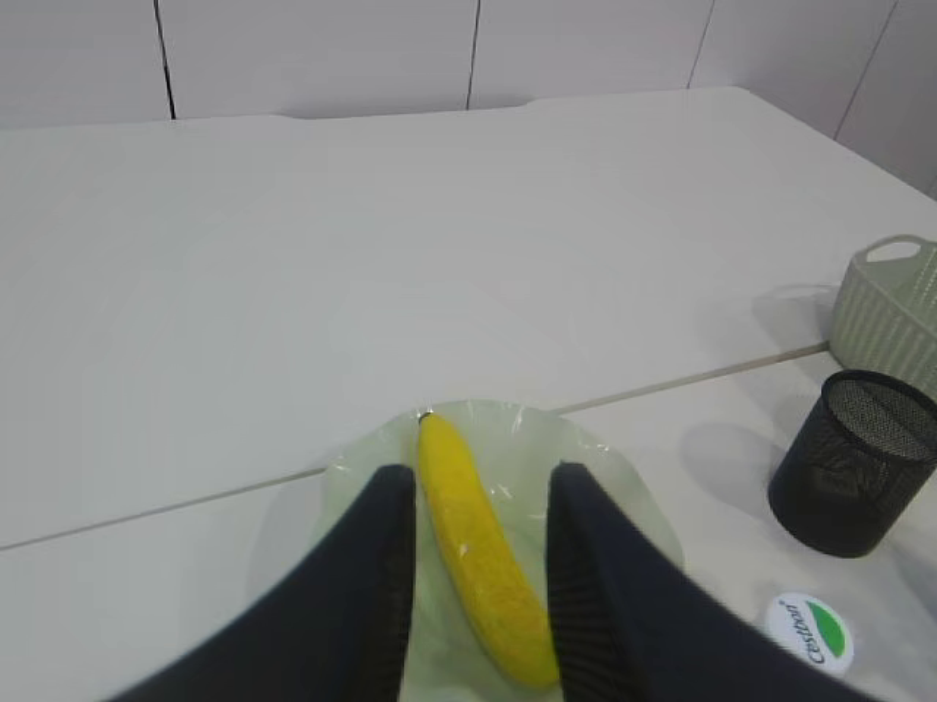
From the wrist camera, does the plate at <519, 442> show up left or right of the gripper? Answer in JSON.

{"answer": "right"}

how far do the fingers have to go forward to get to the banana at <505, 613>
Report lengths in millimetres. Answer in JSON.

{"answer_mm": 215}

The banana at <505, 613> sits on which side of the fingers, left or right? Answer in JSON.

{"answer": "right"}

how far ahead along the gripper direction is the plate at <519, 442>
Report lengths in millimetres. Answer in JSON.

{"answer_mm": 339}

